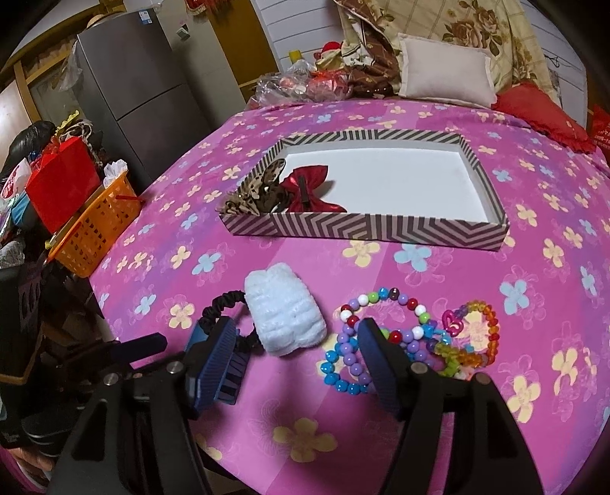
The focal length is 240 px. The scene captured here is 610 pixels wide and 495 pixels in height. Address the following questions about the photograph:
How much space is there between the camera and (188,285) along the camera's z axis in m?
0.273

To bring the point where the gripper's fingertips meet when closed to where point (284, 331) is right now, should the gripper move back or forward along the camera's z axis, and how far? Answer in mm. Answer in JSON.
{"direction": "forward", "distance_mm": 30}

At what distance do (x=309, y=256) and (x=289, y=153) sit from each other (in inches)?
10.62

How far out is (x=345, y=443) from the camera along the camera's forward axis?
0.123 meters

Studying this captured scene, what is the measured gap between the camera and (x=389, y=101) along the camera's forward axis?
54.9cm

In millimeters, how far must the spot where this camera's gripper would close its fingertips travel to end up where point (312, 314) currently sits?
34

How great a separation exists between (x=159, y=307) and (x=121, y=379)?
23.1 cm

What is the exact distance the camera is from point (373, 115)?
48.4 centimetres

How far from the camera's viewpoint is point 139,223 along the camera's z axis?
47.0 cm

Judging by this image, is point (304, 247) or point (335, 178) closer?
point (304, 247)

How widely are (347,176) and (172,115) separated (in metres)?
1.322

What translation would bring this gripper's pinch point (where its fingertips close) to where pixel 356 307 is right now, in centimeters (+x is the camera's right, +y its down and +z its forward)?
(5.0, 0.3, 5.7)

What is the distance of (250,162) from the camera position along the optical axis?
45.3cm

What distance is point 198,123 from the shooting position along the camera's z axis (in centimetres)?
124.0

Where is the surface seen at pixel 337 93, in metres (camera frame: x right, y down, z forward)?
(0.172, -0.656, 0.730)

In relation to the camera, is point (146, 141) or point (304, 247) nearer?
point (304, 247)

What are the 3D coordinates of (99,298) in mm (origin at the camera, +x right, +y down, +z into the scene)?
(-378, 74, 333)

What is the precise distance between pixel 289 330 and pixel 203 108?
6.279 feet

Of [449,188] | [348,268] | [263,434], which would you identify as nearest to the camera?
[263,434]

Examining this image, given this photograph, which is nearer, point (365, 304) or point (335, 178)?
point (365, 304)

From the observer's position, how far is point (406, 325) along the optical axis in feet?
0.544

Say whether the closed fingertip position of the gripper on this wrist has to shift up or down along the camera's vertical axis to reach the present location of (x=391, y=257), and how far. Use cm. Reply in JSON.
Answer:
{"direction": "up", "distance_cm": 3.9}

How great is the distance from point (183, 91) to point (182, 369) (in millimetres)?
1608

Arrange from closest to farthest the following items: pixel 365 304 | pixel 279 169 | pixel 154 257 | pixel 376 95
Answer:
1. pixel 365 304
2. pixel 279 169
3. pixel 154 257
4. pixel 376 95

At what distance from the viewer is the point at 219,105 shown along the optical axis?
1400 millimetres

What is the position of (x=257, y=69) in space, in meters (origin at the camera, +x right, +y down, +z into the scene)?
(-0.218, -1.151, 1.046)

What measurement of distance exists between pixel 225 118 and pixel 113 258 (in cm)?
153.5
